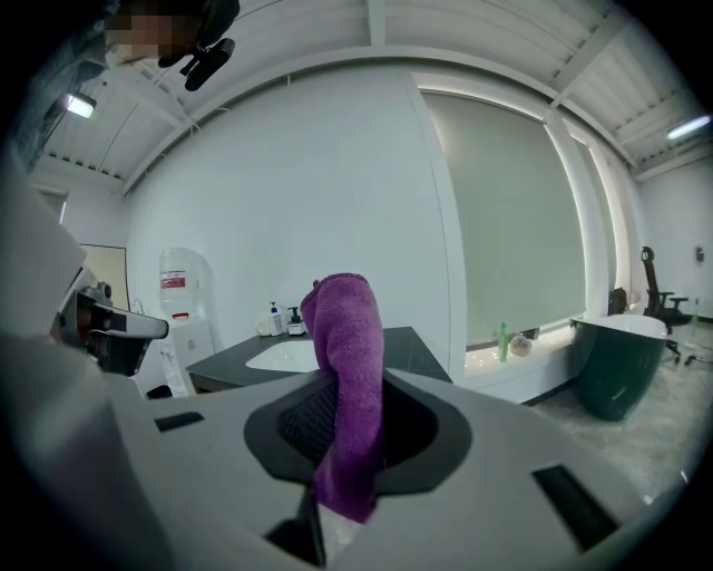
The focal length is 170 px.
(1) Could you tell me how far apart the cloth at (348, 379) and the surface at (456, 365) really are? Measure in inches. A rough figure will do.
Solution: 37
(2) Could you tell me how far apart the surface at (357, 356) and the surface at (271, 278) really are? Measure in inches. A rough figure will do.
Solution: 36
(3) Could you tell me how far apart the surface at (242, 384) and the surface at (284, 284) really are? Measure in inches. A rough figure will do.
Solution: 23
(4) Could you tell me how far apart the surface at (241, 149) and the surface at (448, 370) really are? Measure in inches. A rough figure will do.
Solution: 78
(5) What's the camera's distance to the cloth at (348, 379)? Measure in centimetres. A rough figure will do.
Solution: 9
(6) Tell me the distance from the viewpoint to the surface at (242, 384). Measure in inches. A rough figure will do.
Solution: 14
